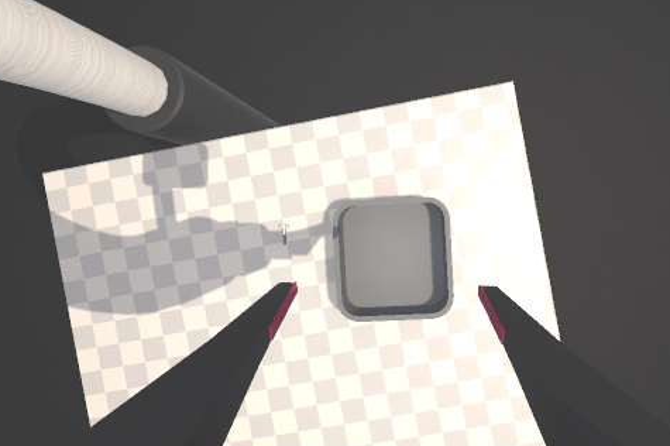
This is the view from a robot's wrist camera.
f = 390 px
Question: What's the horizontal offset of point [126, 367] from the tool tip in this view (m)?
Answer: left by 0.287 m

Question: What's the approach-axis offset to the tray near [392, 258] from the fingertips (m)?
Answer: 0.238 m

Question: Where does the tray sit laterally compared with the fingertips (m)?
Answer: right by 0.004 m

Question: Is point [126, 367] beyond where the jaws end up after a 0.1 m advance along their pointing direction?
Answer: yes

Question: State whether point [418, 151] appears left or right of the gripper.
Answer: right

Question: How far off are the gripper fingertips from point [205, 220] (m)?
Answer: 0.326 m

